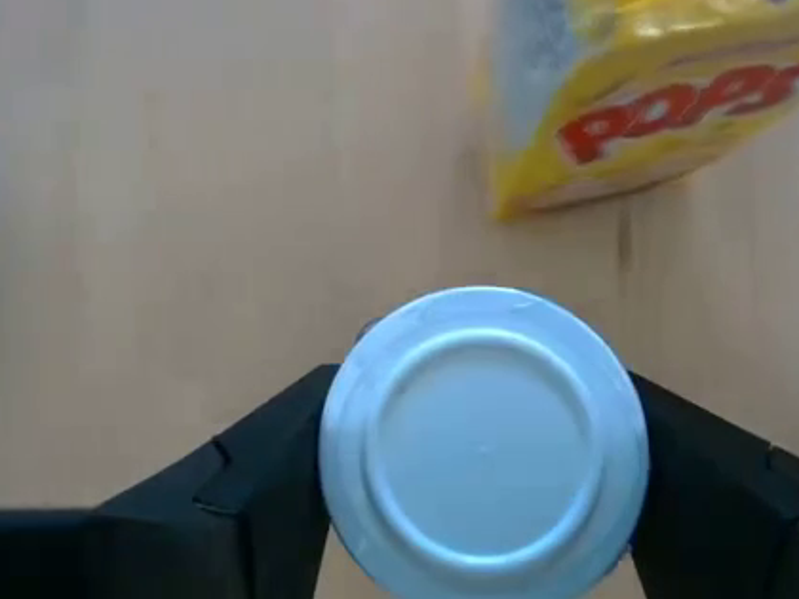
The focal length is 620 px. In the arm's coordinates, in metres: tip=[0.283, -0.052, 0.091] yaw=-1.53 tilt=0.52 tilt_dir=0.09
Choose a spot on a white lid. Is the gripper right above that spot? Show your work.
White lid: at (484, 449)
Spot straight below the gripper: (467, 393)
Offset right in the image: about 0.000 m
Offset up in the image: about -0.007 m
Image right, in the arm's axes = (cos(yaw), sin(yaw)) = (cos(-1.53), sin(-1.53)) = (0.041, -0.999)
Image up, in the arm's axes = (-sin(yaw), cos(yaw)) = (0.999, 0.041)
Move = offset right * image right + offset up * image up = 0.000 * (0.041, -0.999) + (-0.007) * (0.999, 0.041) = (-0.007, 0.000) m
Target = tip + move = (0.283, -0.052) + (-0.007, 0.000) = (0.276, -0.052) m
Length of the move = sqrt((-0.007)^2 + 0.000^2) = 0.007 m
Lined up (within 0.02 m)? 0.007 < 0.02, so yes
